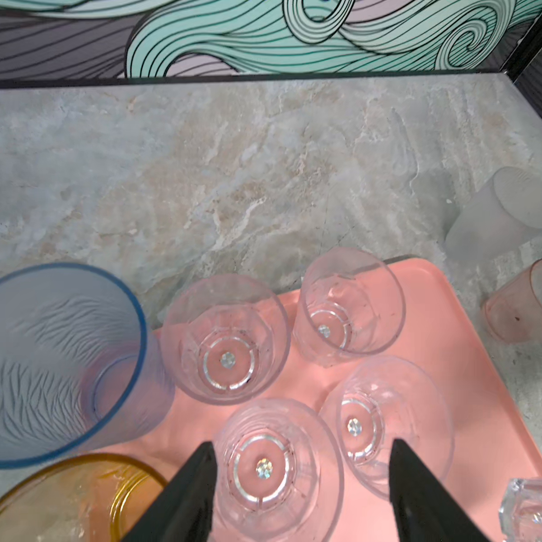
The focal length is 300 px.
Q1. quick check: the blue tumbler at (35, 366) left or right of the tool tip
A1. Left

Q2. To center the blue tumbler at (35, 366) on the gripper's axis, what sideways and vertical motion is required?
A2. 15.8 cm to the left, then 3.7 cm down

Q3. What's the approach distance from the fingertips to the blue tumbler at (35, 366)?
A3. About 7.5 cm

